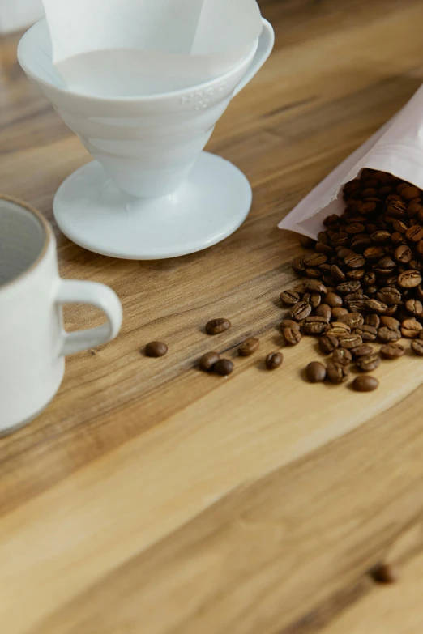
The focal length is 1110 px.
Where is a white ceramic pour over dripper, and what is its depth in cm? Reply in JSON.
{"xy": [147, 161], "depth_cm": 50.9}
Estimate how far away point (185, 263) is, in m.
0.533
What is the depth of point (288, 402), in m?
0.459
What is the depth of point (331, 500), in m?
0.424
